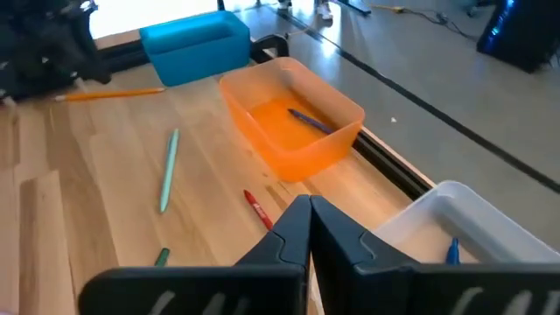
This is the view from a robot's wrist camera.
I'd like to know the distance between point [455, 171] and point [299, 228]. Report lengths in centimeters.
They're about 167.1 cm apart.
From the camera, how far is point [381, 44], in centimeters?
Roughly 247.6 cm.
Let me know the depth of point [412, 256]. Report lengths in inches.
Estimated at 11.7 in.
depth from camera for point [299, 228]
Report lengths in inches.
Approximately 3.0 in.
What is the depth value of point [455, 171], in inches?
Roughly 58.6 in.
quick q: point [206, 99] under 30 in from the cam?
Yes.
